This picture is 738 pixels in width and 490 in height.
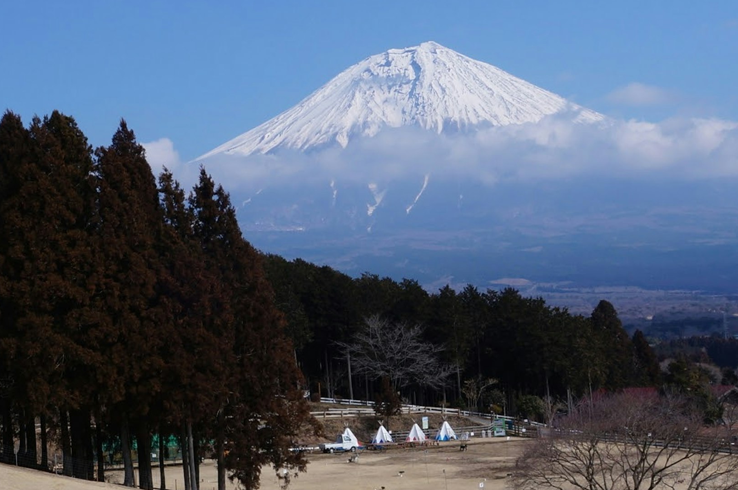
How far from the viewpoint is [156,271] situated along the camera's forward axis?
37082 millimetres

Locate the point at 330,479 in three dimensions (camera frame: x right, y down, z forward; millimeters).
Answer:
(-2065, 12250, 56403)

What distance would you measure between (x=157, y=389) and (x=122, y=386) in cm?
134

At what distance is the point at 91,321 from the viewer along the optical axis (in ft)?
112

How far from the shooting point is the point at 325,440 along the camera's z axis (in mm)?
69338

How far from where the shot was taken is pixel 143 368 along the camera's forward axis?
3513 cm

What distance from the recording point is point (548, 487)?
43.0 meters

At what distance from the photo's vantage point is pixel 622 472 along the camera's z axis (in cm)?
3396

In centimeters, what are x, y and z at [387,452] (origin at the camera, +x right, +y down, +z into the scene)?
(105, 1323, 6934)

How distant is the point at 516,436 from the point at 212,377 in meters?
43.9

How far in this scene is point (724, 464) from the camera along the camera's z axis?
56.8 m

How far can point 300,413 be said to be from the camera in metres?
39.7

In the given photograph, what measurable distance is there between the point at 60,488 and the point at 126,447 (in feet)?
30.7

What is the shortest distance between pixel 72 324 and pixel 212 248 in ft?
27.9

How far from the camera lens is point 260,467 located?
38824mm

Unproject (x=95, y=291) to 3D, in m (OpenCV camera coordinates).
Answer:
(-9.05, 1.53, 35.00)

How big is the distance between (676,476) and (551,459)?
3.79 metres
